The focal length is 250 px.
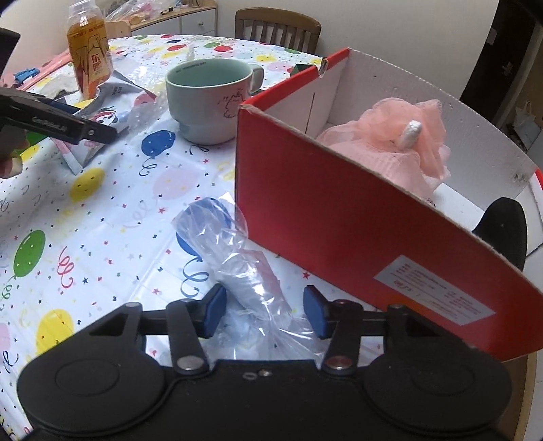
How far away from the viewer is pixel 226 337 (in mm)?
140

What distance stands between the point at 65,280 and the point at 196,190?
13.5cm

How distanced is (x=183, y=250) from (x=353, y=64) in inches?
9.67

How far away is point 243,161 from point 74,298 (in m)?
0.156

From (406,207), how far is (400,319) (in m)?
0.043

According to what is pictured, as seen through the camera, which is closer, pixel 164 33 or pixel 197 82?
pixel 197 82

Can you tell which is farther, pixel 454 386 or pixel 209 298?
pixel 209 298

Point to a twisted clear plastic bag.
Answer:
(237, 267)

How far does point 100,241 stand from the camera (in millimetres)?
170

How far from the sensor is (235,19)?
2.972ft

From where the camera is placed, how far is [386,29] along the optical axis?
0.716m

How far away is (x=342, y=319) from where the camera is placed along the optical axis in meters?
0.087

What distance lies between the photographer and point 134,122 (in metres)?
0.240

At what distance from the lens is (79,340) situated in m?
0.058

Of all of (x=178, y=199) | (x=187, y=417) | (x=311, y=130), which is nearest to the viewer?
(x=187, y=417)

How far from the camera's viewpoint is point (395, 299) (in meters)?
0.140

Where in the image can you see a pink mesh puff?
(400, 135)

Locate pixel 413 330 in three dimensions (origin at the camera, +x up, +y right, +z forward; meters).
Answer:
(-0.038, 0.056, 0.080)

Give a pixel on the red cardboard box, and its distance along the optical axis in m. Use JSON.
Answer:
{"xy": [339, 223], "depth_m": 0.117}

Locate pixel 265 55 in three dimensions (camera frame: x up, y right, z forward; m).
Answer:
(0.350, -0.004, 0.416)
